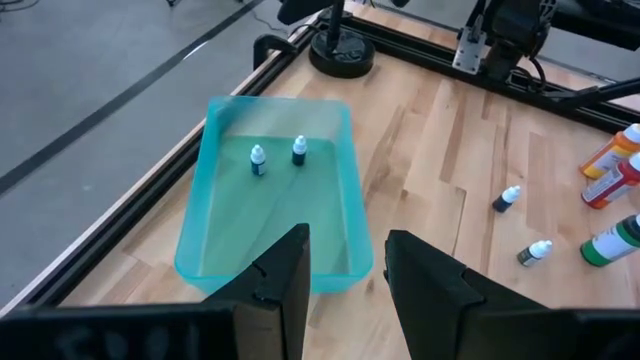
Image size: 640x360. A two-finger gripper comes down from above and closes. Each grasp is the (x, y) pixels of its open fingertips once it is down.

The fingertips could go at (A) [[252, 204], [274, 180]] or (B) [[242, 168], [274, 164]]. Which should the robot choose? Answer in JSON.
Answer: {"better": "B", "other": "misses"}

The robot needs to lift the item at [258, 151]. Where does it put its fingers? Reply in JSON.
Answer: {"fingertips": [[250, 181], [265, 149]]}

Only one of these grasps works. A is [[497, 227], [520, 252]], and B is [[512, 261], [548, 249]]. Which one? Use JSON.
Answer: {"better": "B", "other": "finger_hits_object"}

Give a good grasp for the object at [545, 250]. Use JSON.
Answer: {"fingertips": [[518, 243], [542, 269]]}

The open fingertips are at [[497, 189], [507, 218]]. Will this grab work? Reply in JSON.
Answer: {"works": true}

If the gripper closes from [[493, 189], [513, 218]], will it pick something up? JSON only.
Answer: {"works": true}

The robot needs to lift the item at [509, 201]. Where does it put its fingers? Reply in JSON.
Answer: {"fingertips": [[490, 194], [514, 212]]}

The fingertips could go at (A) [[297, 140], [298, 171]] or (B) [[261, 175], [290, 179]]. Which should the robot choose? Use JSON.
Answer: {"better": "A", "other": "misses"}

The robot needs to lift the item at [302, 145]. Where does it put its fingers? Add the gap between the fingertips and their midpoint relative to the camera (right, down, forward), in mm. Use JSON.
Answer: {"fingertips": [[284, 154], [312, 157]], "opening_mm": 39, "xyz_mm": [-33, -38, 452]}

